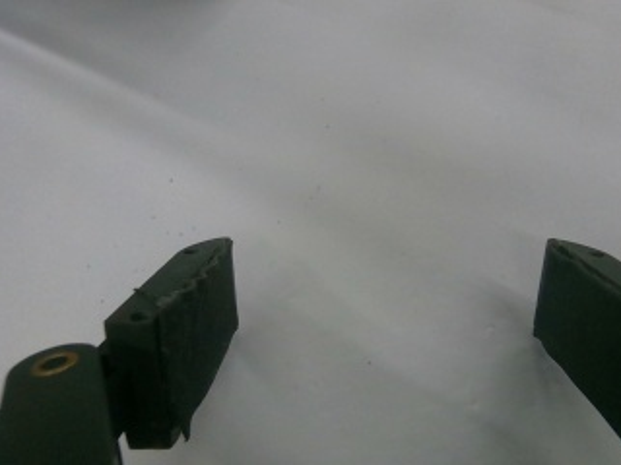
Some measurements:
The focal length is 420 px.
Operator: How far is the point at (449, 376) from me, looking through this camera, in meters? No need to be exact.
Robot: Estimated at 0.10 m.
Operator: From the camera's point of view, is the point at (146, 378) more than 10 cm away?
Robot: No
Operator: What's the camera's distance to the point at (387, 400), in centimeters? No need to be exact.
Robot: Depth: 10 cm.
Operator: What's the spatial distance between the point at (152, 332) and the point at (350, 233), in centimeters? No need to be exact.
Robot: Best guess: 7 cm.
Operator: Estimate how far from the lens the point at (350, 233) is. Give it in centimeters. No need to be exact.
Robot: 12 cm, roughly.
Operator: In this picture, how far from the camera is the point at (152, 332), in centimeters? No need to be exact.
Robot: The depth is 6 cm.
